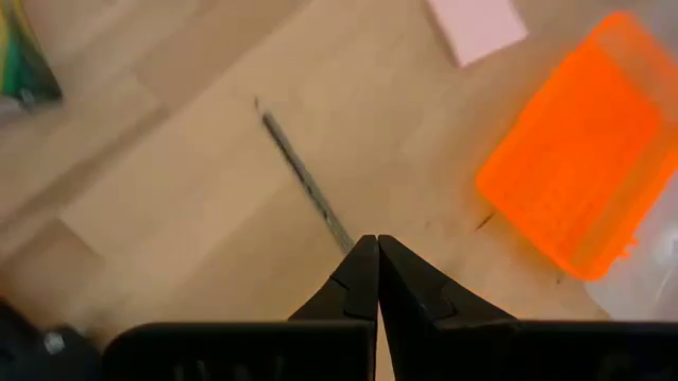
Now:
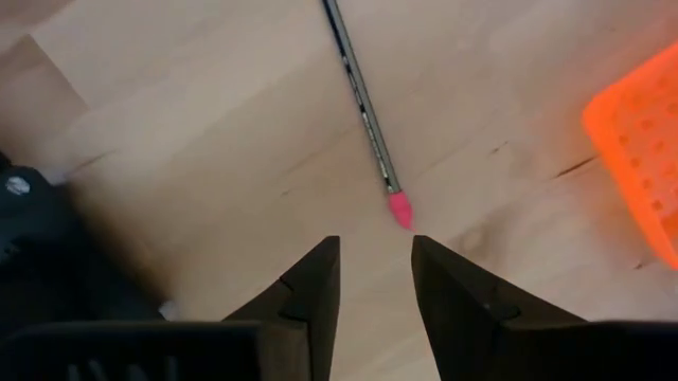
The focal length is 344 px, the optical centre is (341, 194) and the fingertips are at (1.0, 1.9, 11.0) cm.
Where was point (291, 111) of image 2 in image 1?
[272, 230]
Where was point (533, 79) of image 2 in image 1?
[436, 169]
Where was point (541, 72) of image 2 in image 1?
[440, 163]
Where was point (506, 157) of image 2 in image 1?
[438, 227]
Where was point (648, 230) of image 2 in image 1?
[548, 253]
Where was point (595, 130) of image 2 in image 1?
[487, 193]
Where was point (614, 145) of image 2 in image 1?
[502, 200]
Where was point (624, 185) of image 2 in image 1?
[520, 225]
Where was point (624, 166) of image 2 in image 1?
[515, 212]
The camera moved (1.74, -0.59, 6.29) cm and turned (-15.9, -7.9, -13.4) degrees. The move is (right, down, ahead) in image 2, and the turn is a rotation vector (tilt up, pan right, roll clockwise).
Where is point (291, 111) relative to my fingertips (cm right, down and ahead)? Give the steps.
In image 1: (272, 230)
Lens distortion: small
With the camera's turn undone = (272, 230) rotated by (15.9, 7.9, 13.4) degrees = (324, 123)
Disparity in x = 324 - 291 = 33 px
Pixels from centre = 324 - 341 = -17 px
Depth = (focal length × move right - pixels from centre × move ahead) / disparity = (344 × 1.74 - (-17) × 6.29) / 33 = (598.56 - (-106.93)) / 33 = 705.49 / 33 = 21.4 cm
Right of the camera = (x - centre x) × depth / focal length = (291 - 341) × 21.4 / 344 = -3.1 cm
Down from the camera = (y - centre y) × depth / focal length = (111 - 194) × 21.4 / 344 = -5.2 cm
From the fingertips = (right, down, depth) - fingertips = (-3.1, -5.2, 21.4) - (1.0, 1.9, 11.0) = (-4.1, -7.1, 10.4) cm
If I closed now, would that point be between the fingertips? no
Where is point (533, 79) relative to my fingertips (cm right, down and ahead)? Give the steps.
In image 1: (436, 169)
Lens distortion: small
With the camera's turn undone = (436, 169) rotated by (15.9, 7.9, 13.4) degrees = (511, 97)
Disparity in x = 511 - 533 = -22 px
Pixels from centre = 511 - 341 = 170 px
Depth = (focal length × move right - pixels from centre × move ahead) / disparity = (344 × 1.74 - 170 × 6.29) / (-22) = (598.56 - 1069.3) / (-22) = -470.74 / (-22) = 21.4 cm
Right of the camera = (x - centre x) × depth / focal length = (533 - 341) × 21.4 / 344 = 11.9 cm
Down from the camera = (y - centre y) × depth / focal length = (79 - 194) × 21.4 / 344 = -7.2 cm
From the fingertips = (right, down, depth) - fingertips = (11.9, -7.2, 21.4) - (1.0, 1.9, 11.0) = (10.9, -9.1, 10.4) cm
If I closed now, would that point be between the fingertips? no
